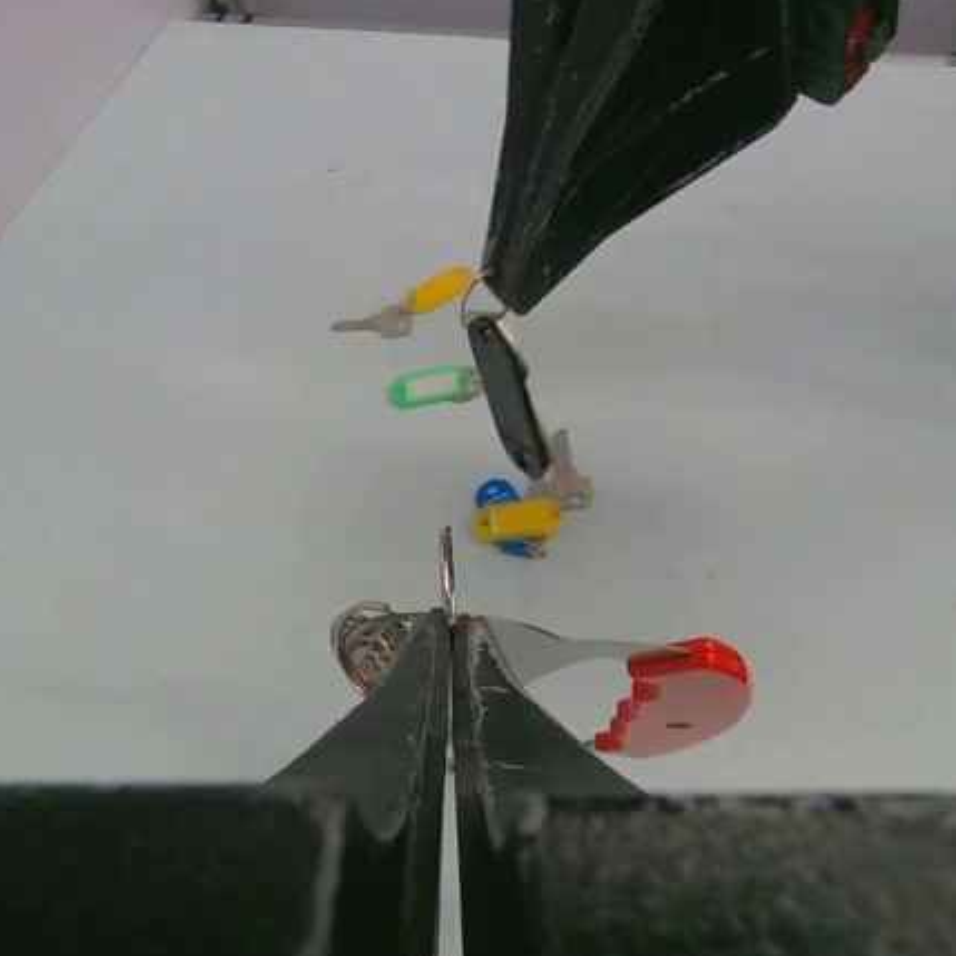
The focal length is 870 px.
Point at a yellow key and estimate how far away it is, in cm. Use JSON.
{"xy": [529, 520], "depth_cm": 45.9}
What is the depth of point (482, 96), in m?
0.652
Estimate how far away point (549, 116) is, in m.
0.180
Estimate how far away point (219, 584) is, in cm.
47.5
